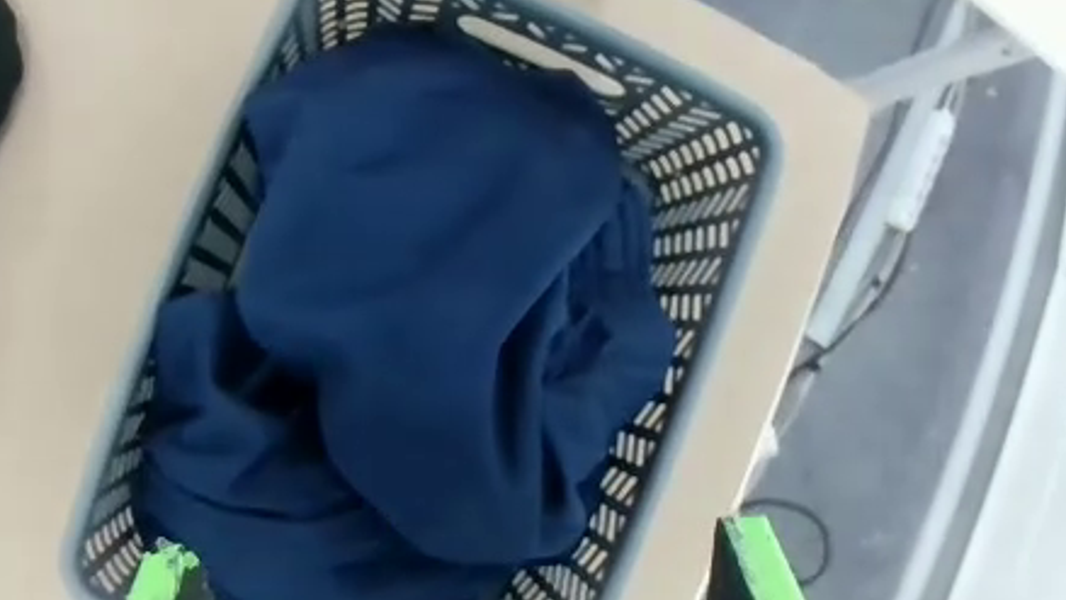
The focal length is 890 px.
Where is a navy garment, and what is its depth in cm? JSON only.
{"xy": [382, 426], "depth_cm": 29.5}
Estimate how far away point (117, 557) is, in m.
0.360
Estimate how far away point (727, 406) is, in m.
0.502
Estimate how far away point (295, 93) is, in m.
0.307
